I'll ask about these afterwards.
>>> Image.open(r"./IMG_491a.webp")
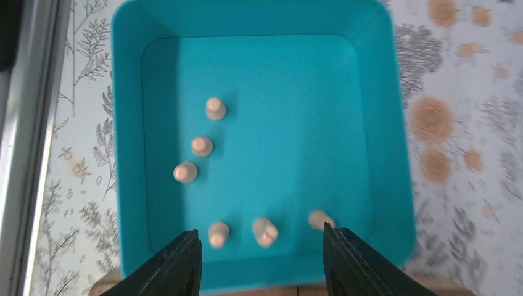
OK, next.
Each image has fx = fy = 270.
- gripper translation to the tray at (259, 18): Left 0.008m, up 0.076m, forward 0.148m.
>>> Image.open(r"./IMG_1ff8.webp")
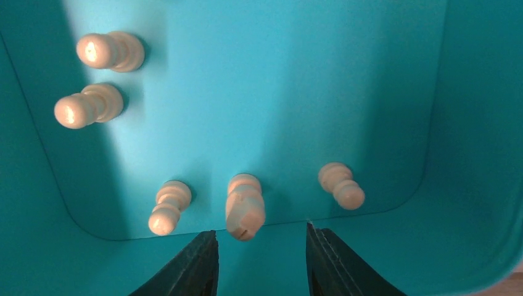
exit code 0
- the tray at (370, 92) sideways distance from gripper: Right 0.047m.
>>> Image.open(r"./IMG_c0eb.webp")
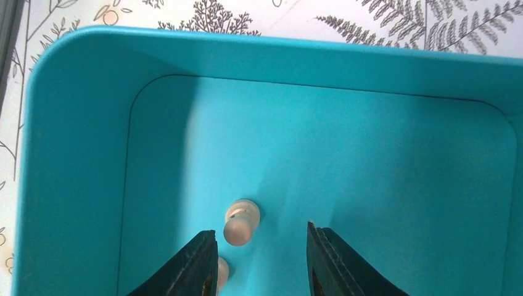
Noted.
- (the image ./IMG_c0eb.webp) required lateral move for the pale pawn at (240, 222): Left.
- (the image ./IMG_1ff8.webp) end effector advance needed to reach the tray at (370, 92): 0.052m.
